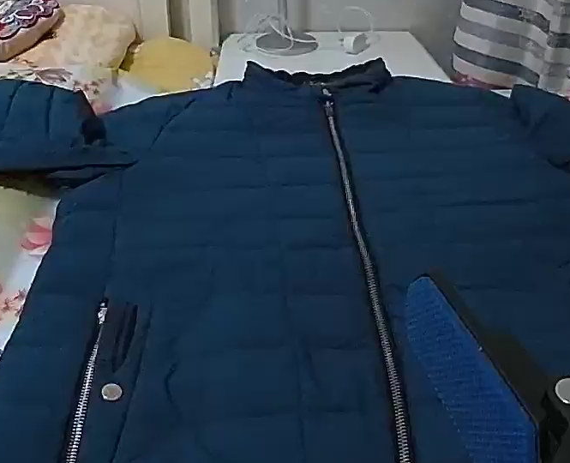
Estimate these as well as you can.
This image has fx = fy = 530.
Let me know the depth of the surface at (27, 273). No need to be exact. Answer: Depth: 41 cm.
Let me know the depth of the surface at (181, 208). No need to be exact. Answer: Depth: 46 cm.
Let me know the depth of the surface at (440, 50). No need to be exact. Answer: Depth: 139 cm.
